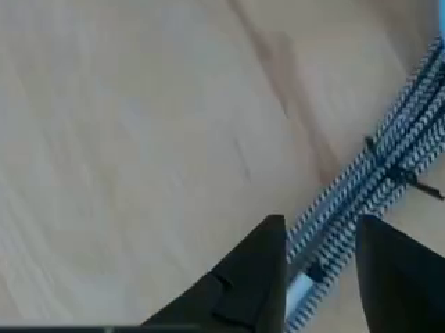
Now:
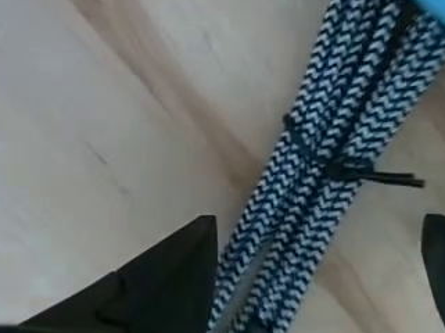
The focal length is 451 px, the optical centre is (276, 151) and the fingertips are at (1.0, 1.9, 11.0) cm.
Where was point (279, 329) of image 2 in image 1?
[332, 273]
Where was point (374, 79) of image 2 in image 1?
[427, 126]
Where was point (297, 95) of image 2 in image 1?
[377, 126]
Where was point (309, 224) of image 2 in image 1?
[368, 206]
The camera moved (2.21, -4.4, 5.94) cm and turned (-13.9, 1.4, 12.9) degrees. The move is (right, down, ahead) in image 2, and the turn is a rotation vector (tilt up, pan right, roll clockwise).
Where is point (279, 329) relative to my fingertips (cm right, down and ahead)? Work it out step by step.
In image 1: (332, 273)
Lens distortion: small
With the camera's turn undone = (332, 273) rotated by (13.9, -1.4, -12.9) degrees = (332, 148)
Disparity in y = 148 - 329 = -181 px
Pixels from centre = 148 - 151 = -3 px
Depth = (focal length * move down - pixels from centre * move ahead) / disparity = (451 * (-4.4) - (-3) * 5.94) / (-181) = (-1984.4 - (-17.82)) / (-181) = -1966.58 / (-181) = 10.9 cm
Right of the camera = (x - centre x) * depth / focal length = (279 - 276) * 10.9 / 451 = 0.1 cm
Down from the camera = (y - centre y) * depth / focal length = (329 - 151) * 10.9 / 451 = 4.3 cm
Offset = (right, down, depth) - fingertips = (0.1, 4.3, 10.9) - (1.0, 1.9, 11.0) = (-0.9, 2.4, -0.1) cm
Would closing now pinch that exact spot? no
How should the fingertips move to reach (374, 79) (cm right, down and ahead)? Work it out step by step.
In image 1: (427, 126)
Lens distortion: small
With the camera's turn undone = (427, 126) rotated by (13.9, -1.4, -12.9) degrees = (400, -20)
Disparity in y = -20 - 79 = -99 px
Pixels from centre = -20 - 151 = -171 px
Depth = (focal length * move down - pixels from centre * move ahead) / disparity = (451 * (-4.4) - (-171) * 5.94) / (-99) = (-1984.4 - (-1015.74)) / (-99) = -968.66 / (-99) = 9.8 cm
Right of the camera = (x - centre x) * depth / focal length = (374 - 276) * 9.8 / 451 = 2.1 cm
Down from the camera = (y - centre y) * depth / focal length = (79 - 151) * 9.8 / 451 = -1.6 cm
Offset = (right, down, depth) - fingertips = (2.1, -1.6, 9.8) - (1.0, 1.9, 11.0) = (1.1, -3.5, -1.2) cm
Would closing now pinch that exact spot? no
